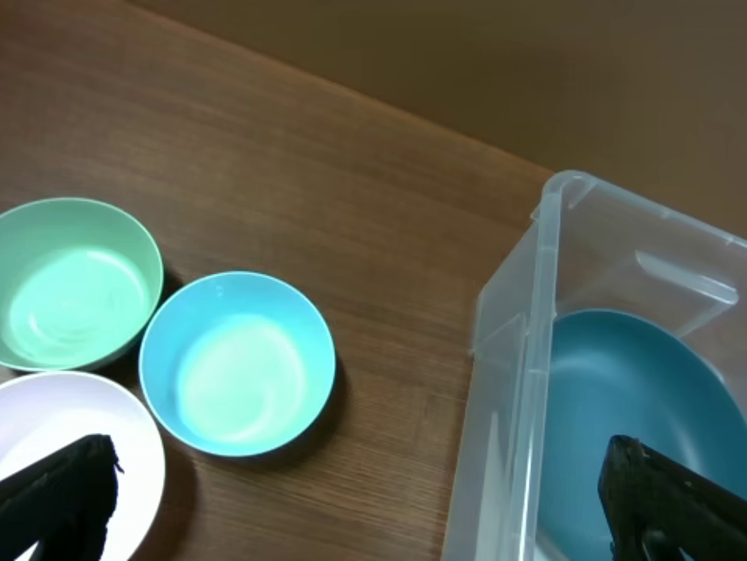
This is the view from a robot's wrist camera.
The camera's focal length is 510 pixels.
The left-right offset of the white bowl @ (x=47, y=407) with respect to the end effector is nineteen centimetres to the left.
The sideways correction needed to align the end effector with the light blue bowl @ (x=238, y=357) is nine centimetres to the left.
Measured at the fingertips, my distance to the green bowl @ (x=55, y=282) is thirty-four centimetres.
To line up with the container @ (x=615, y=254), the gripper must shift right.
In the gripper's forward direction, the gap from the tips to the container @ (x=615, y=254) measures twenty-eight centimetres.
